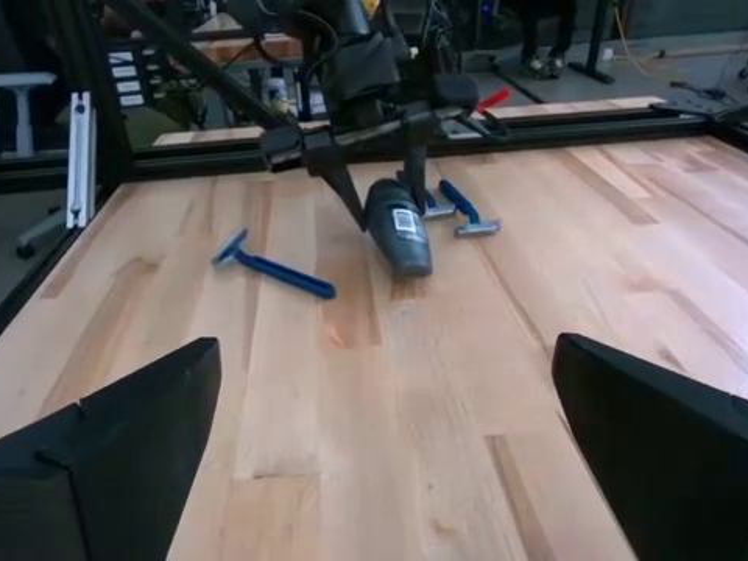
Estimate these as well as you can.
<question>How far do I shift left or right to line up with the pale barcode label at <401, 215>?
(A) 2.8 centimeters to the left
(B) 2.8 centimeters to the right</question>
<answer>B</answer>
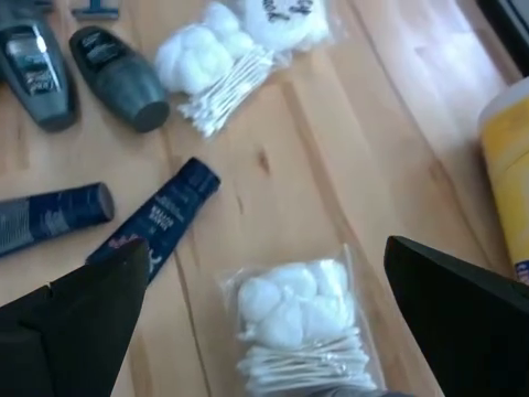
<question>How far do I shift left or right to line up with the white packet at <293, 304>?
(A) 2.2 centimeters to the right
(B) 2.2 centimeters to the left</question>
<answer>A</answer>
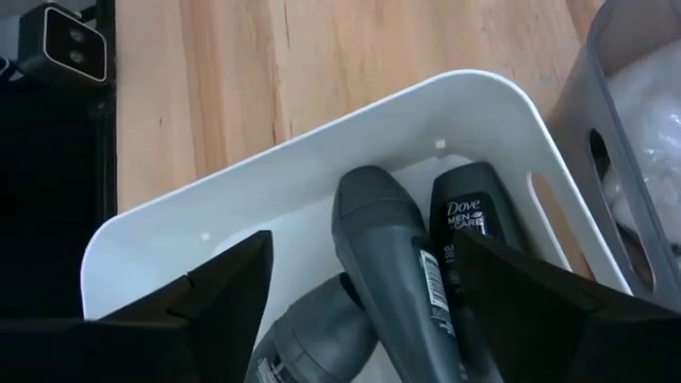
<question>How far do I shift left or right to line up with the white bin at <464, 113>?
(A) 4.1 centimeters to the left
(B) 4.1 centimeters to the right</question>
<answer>B</answer>
